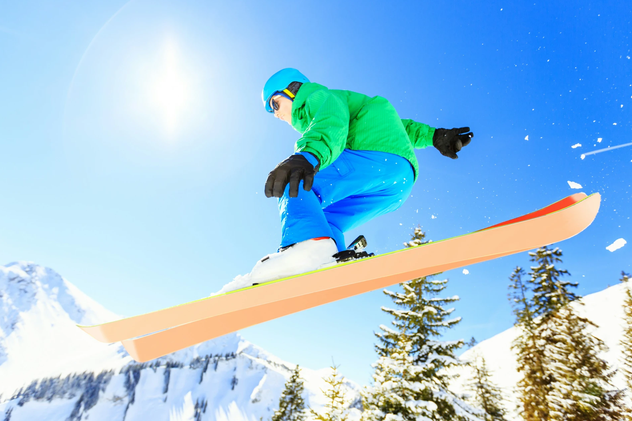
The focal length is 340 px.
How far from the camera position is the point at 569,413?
12.2m

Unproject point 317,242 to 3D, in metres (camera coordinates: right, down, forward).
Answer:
(0.01, 0.18, 1.93)

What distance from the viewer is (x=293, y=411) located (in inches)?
712

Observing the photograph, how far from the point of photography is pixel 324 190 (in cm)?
219

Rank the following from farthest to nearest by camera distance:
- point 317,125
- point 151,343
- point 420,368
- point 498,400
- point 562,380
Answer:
1. point 498,400
2. point 562,380
3. point 420,368
4. point 151,343
5. point 317,125

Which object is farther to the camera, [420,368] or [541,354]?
[541,354]

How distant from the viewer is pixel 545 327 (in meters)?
13.8

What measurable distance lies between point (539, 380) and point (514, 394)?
2.34 metres

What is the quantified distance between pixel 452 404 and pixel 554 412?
6.99m

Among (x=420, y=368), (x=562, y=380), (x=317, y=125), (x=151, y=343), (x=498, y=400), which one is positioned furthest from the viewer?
(x=498, y=400)

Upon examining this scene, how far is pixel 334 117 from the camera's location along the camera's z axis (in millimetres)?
2012

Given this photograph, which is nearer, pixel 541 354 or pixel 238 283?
pixel 238 283

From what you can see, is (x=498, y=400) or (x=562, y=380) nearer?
(x=562, y=380)

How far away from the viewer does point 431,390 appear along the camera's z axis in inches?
330

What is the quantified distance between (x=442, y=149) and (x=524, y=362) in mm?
14648

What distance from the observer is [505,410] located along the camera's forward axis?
942 inches

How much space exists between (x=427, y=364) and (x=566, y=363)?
7633mm

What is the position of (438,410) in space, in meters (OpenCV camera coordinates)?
(2.94, 4.79, 8.35)

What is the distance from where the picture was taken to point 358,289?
95.6 inches

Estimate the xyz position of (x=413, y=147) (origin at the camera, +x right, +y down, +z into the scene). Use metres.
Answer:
(0.86, -0.57, 3.00)

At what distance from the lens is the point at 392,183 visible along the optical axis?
2.38 metres

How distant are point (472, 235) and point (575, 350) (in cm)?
1475

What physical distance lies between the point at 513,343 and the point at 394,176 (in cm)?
1545
